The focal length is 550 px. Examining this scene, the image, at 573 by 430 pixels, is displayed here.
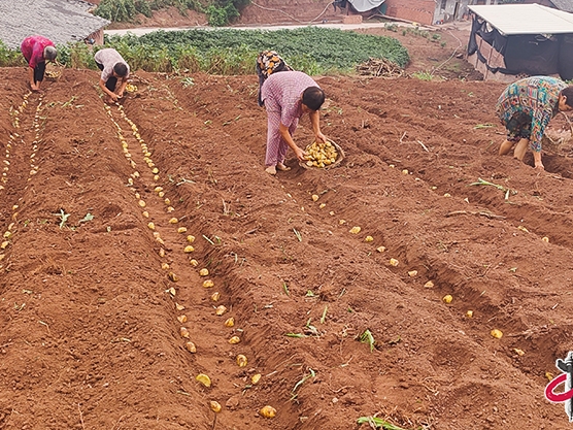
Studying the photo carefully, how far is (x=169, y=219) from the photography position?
22.0 feet

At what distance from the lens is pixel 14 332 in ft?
13.7

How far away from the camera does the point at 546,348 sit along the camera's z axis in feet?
14.8

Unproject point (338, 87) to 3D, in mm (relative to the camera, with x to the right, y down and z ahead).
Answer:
(1308, -3217, 13768)

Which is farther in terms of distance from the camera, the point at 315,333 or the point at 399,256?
the point at 399,256

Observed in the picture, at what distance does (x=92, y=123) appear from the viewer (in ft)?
29.9

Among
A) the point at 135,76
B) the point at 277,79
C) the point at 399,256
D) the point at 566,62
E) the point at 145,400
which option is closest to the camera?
the point at 145,400

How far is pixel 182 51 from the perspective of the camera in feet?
51.8

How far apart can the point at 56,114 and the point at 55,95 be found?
1.71 m

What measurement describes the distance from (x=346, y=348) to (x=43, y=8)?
1096 inches

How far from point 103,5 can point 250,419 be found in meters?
34.9

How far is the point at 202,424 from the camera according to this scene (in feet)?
11.7

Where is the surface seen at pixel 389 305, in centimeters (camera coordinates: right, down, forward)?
(90, 79, 482)

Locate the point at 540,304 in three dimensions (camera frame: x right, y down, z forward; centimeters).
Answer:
(226, 80, 492)

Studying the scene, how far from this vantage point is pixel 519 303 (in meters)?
4.96

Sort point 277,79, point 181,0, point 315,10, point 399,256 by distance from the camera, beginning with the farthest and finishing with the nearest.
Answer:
point 315,10 > point 181,0 > point 277,79 > point 399,256

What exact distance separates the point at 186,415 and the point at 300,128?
6.87 metres

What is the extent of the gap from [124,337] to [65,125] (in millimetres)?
5866

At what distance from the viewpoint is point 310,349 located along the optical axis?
13.9 ft

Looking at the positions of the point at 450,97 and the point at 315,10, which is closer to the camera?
the point at 450,97

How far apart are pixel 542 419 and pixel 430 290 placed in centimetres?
191

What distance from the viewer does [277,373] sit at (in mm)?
4160

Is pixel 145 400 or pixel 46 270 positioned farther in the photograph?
pixel 46 270
